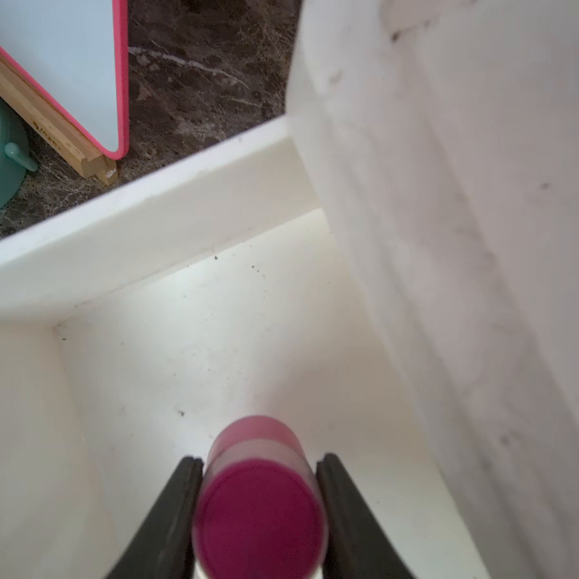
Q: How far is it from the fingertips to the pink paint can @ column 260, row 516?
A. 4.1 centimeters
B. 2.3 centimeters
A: B. 2.3 centimeters
